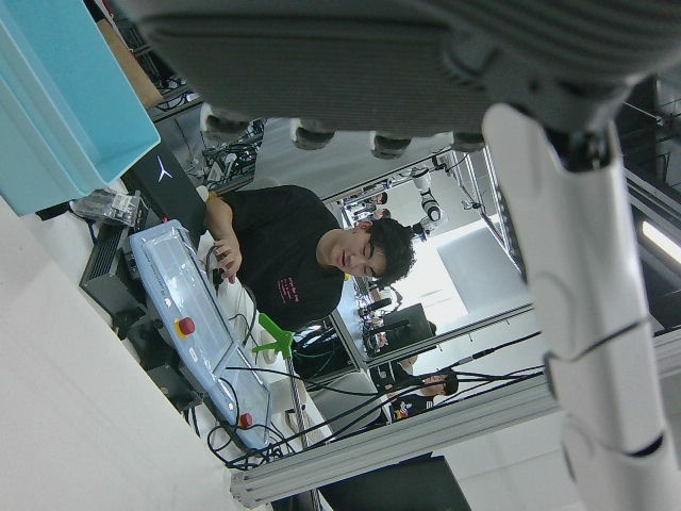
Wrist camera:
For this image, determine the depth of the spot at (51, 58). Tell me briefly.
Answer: From where the picture was taken, the spot at (51, 58) is about 28.3 in away.
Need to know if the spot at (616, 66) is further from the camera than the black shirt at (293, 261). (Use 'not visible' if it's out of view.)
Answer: nope
